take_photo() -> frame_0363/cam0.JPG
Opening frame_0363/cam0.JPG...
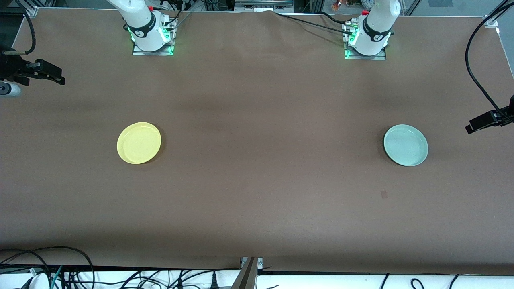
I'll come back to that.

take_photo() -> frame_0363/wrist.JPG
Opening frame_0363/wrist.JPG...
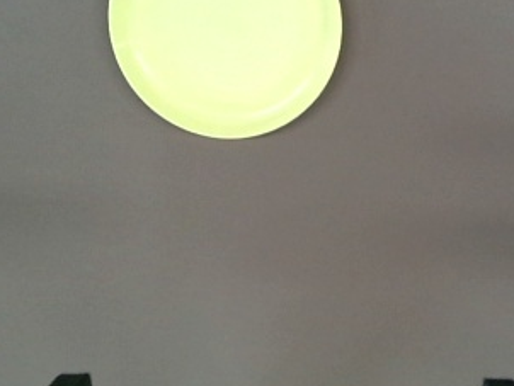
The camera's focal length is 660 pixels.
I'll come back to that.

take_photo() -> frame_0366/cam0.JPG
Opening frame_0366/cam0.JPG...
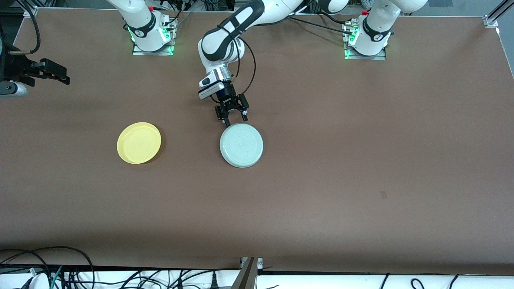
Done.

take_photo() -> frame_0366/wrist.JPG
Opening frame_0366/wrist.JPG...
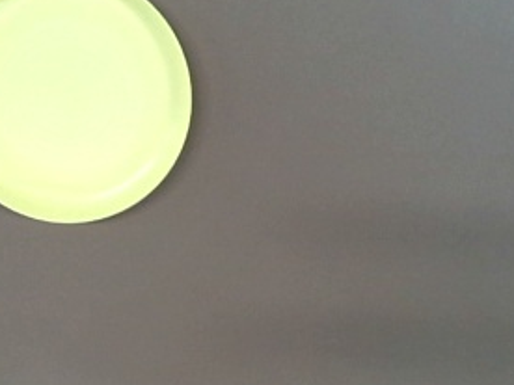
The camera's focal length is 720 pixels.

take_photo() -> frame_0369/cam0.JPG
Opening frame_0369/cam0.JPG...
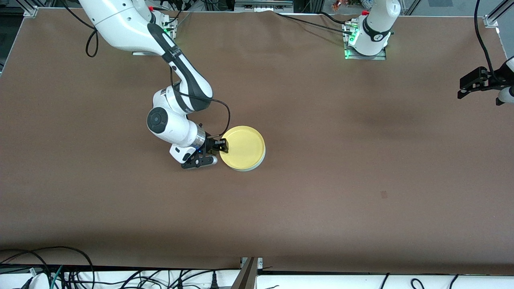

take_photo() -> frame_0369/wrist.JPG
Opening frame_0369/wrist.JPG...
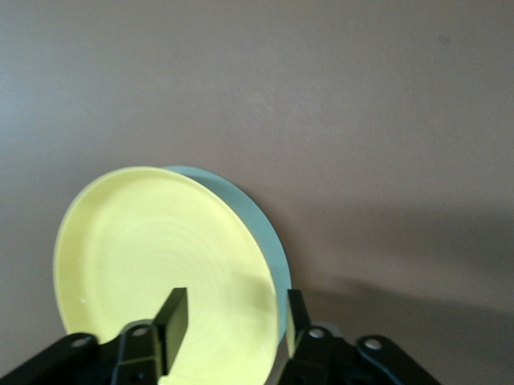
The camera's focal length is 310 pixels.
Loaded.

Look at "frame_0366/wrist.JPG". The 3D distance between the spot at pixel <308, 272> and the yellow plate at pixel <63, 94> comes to 23.8 centimetres.
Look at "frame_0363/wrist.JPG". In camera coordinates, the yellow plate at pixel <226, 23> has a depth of 53.6 centimetres.
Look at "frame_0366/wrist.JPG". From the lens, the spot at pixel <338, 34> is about 54.8 centimetres away.
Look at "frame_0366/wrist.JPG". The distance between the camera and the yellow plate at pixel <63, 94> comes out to 52.7 centimetres.
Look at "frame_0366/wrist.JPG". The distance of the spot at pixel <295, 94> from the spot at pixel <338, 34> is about 5.2 centimetres.
